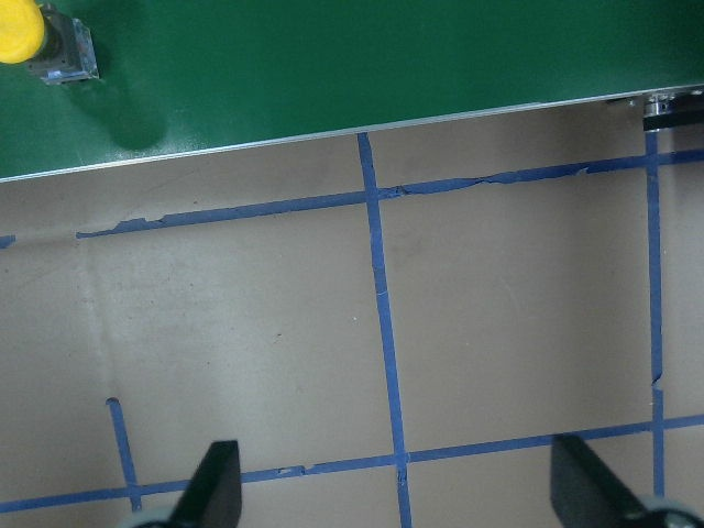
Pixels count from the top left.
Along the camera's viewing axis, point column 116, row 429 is 457 millimeters out.
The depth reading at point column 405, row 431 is 463 millimeters.
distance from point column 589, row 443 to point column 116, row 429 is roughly 428 millimeters
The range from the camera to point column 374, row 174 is 426 millimeters.
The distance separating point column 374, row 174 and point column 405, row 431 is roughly 231 millimeters.
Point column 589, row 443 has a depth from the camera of 468 millimeters.
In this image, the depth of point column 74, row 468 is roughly 462 millimeters.
